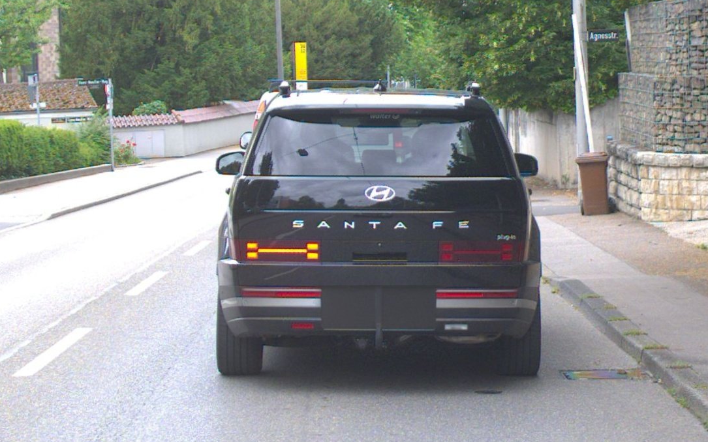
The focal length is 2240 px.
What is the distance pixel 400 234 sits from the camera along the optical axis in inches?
472

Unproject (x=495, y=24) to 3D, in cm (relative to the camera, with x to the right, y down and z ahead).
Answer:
(284, -392, 4476)

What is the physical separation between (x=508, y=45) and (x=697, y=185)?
1492 centimetres

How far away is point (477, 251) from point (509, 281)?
266 millimetres

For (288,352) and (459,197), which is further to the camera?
(288,352)

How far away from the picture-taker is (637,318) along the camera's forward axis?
53.3 ft

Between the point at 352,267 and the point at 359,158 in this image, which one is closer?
the point at 352,267

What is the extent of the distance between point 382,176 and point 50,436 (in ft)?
7.64

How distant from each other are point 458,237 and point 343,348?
1230 mm

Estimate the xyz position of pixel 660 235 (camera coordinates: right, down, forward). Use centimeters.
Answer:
(376, 18, 2748)

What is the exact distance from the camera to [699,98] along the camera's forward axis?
29.4 meters

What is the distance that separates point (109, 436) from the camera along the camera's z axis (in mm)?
10736

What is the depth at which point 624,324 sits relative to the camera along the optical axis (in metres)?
15.9

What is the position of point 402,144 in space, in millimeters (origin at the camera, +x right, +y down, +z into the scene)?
(262, -414, 12110)

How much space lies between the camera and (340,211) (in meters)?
12.0

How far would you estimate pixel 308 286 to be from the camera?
12075mm

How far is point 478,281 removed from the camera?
39.4 feet

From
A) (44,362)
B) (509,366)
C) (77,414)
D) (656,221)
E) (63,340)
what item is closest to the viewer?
(77,414)

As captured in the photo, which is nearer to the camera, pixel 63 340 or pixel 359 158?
pixel 359 158

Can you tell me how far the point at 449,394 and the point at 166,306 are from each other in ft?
20.3

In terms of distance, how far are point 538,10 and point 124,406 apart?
31.7 meters

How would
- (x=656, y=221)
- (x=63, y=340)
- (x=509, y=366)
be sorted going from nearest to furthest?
(x=509, y=366) → (x=63, y=340) → (x=656, y=221)

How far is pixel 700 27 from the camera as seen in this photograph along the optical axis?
96.6 feet
